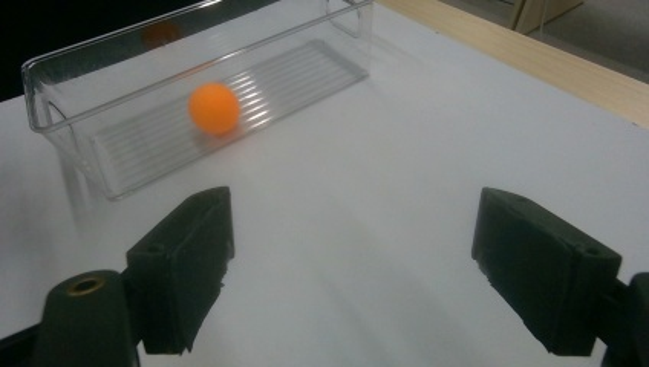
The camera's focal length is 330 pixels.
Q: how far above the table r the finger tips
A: 10.1 centimetres.
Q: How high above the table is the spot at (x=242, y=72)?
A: 5.7 centimetres.
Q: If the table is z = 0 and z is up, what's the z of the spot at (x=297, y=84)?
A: 2.5 centimetres.
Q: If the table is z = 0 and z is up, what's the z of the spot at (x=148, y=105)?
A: 6.2 centimetres.
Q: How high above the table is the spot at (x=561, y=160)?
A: 0.0 centimetres.
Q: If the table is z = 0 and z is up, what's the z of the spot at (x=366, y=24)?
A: 5.5 centimetres.
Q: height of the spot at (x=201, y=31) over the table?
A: 5.2 centimetres.
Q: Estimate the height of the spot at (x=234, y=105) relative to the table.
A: 3.3 centimetres.
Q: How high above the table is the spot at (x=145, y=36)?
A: 6.3 centimetres.
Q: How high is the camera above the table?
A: 19.4 centimetres.
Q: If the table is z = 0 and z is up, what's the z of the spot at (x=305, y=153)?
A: 0.0 centimetres.
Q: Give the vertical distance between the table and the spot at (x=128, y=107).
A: 6.7 centimetres.
